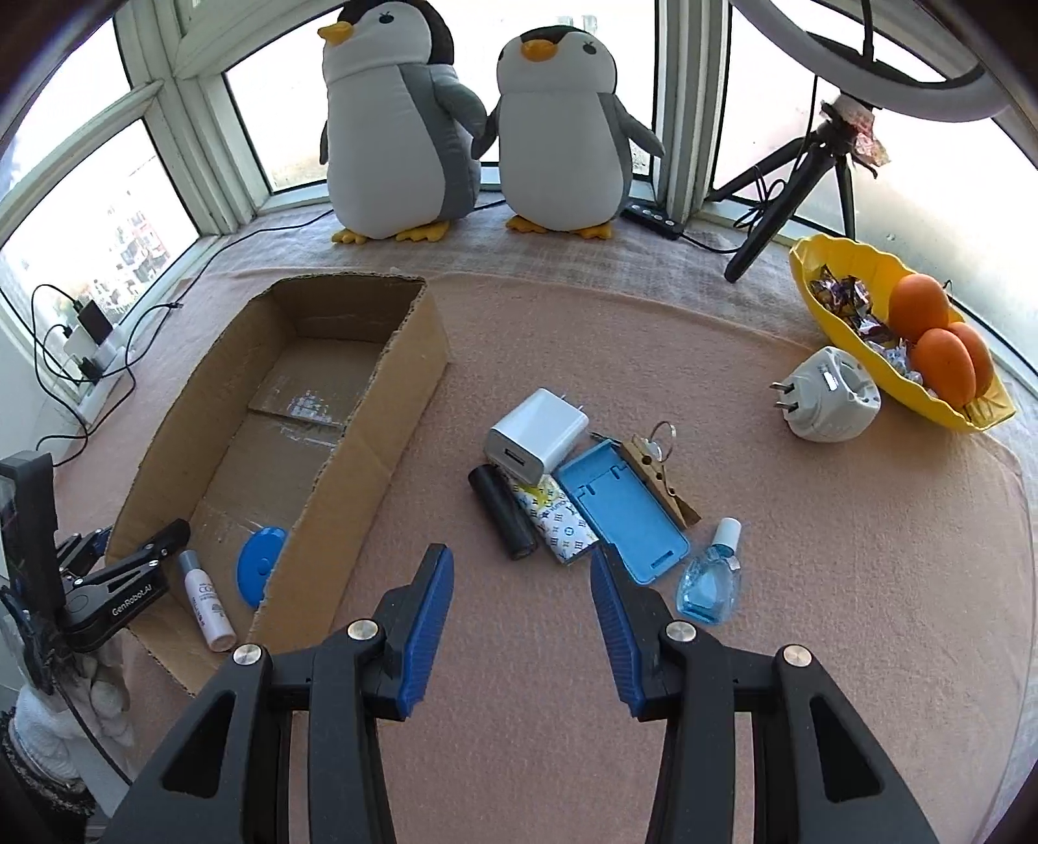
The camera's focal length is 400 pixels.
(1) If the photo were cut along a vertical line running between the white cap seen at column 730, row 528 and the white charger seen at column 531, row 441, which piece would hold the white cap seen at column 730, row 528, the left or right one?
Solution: Right.
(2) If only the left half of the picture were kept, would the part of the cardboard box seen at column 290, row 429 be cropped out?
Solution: No.
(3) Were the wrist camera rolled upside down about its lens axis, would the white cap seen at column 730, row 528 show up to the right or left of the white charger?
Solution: Left.
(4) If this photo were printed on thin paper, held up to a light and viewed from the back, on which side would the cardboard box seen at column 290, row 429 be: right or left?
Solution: Right.
